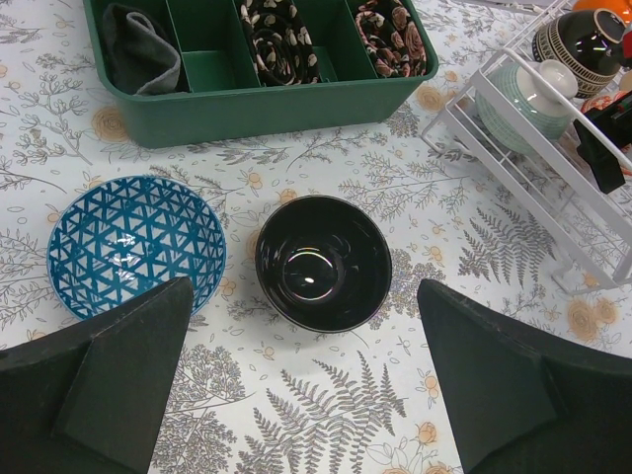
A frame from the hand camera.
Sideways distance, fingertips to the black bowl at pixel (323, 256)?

Right: 1.4 cm.

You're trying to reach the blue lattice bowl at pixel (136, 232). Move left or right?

Left.

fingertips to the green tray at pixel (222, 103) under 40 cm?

Yep.

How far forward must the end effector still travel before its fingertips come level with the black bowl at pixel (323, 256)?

13.3 cm.

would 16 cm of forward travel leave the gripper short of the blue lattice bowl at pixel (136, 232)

Nope.

